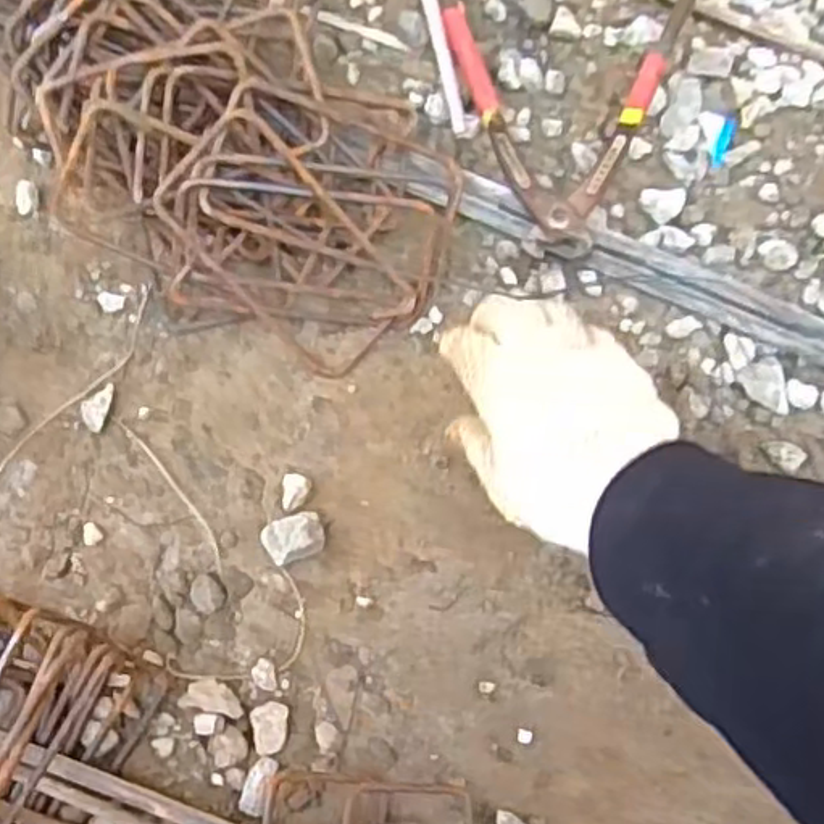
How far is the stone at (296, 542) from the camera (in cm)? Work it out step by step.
Edge pixels: (263, 549), (324, 525)
Real span ~ 3.7 cm
Span in pixels = sqrt((324 - 263)**2 + (549 - 525)**2) = 66 px
Focal length ~ 960 px
Depth = focal length * real span / span in pixels = 960 * 3.7 / 66 = 53.8 cm
